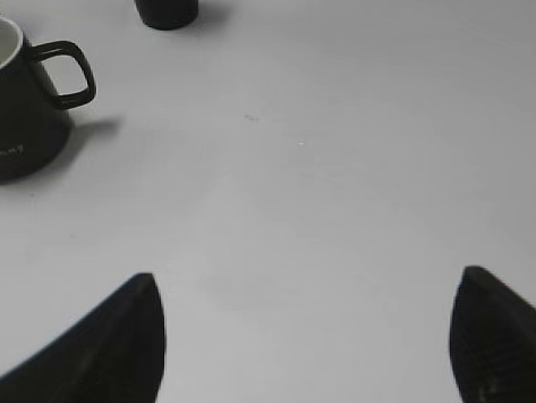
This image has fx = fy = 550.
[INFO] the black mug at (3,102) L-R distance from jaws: Left 19.4 cm
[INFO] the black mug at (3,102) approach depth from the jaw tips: 26.2 cm
